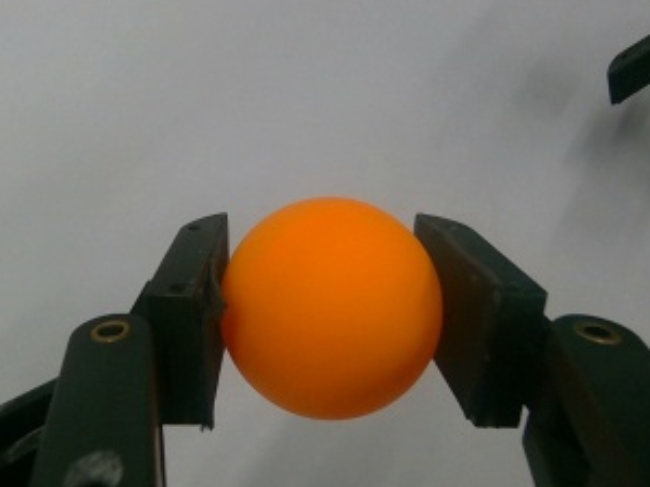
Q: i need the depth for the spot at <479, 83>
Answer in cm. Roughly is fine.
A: Maybe 29 cm.
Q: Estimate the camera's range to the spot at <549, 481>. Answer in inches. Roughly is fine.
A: 3 in or so.
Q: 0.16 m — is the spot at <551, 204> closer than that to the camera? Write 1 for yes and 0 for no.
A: 0
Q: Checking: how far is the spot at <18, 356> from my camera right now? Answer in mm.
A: It's about 159 mm away.
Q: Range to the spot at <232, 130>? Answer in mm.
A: Roughly 233 mm from the viewpoint.
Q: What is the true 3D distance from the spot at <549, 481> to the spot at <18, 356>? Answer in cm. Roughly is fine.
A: That's roughly 17 cm.
